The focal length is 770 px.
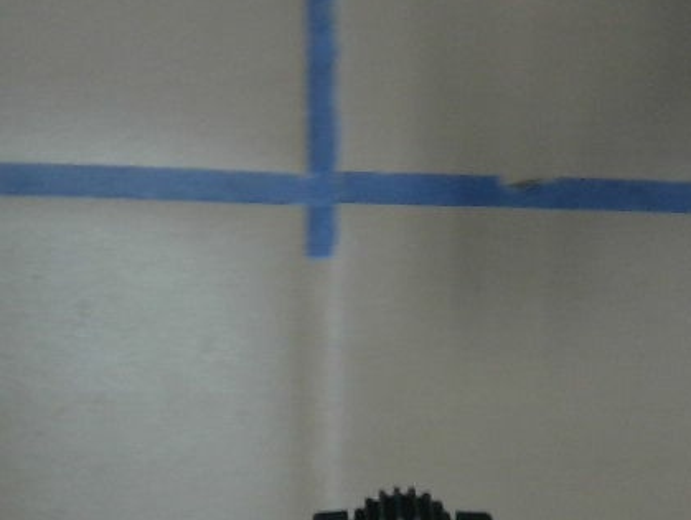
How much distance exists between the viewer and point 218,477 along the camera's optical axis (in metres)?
0.258

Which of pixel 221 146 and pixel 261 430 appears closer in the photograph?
pixel 221 146

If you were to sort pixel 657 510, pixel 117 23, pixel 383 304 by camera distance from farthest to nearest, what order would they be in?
pixel 657 510, pixel 383 304, pixel 117 23

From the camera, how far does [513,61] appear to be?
0.230m

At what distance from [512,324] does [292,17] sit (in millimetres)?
117

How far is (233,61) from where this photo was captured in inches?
8.95

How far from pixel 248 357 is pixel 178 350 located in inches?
0.88

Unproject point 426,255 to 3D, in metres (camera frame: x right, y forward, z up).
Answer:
(0.025, 0.242, 0.002)

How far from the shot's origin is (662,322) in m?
0.250

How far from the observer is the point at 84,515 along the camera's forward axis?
0.259 m

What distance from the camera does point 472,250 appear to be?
0.796ft

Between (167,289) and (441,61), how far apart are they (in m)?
0.109

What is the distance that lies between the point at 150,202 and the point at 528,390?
136 mm

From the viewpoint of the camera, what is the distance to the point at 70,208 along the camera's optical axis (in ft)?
0.773

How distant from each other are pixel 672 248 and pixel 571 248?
32mm

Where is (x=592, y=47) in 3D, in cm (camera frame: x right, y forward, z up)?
(7.3, 23.0, 6.3)

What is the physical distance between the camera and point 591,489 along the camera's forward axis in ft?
0.864

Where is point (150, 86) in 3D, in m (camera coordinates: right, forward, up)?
(-0.057, 0.228, 0.051)

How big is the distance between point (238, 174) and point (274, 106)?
23mm

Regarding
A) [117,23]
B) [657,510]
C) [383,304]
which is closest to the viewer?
[117,23]

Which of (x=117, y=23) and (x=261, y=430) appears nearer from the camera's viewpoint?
(x=117, y=23)

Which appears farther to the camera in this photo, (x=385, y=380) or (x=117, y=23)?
(x=385, y=380)

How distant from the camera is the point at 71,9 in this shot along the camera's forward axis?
0.223 metres
